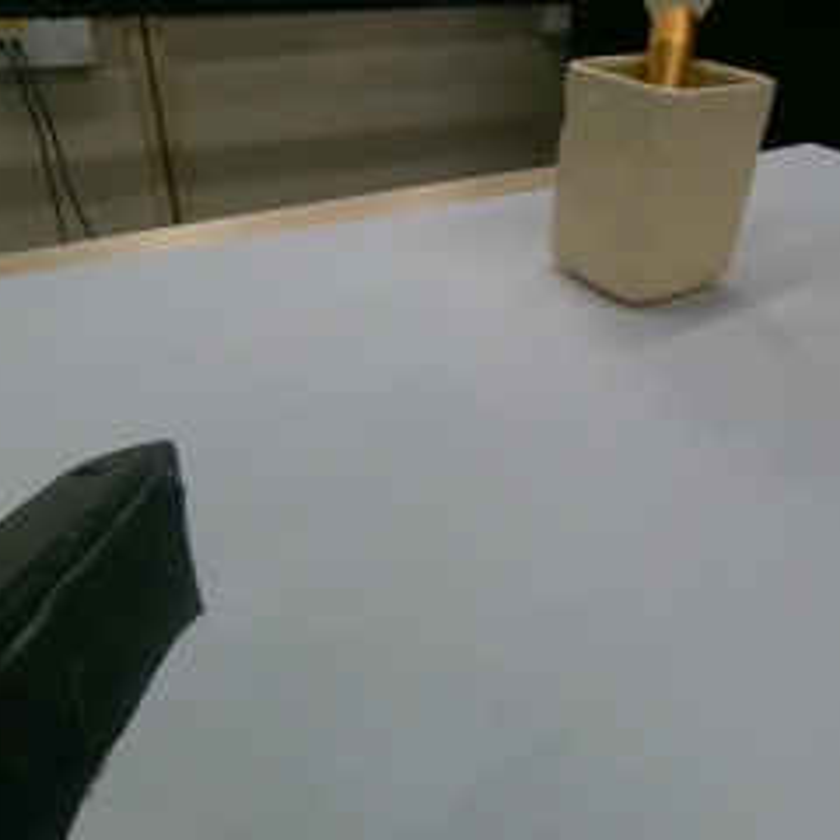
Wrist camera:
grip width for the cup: 97 mm
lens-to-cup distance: 346 mm
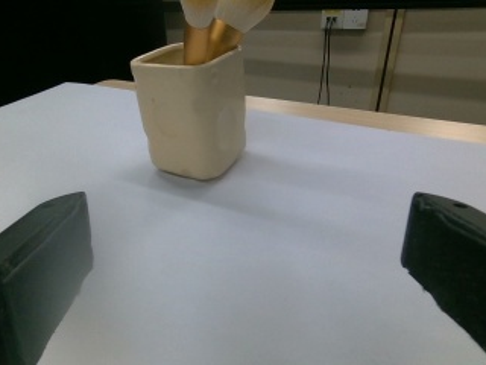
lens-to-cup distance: 260 mm
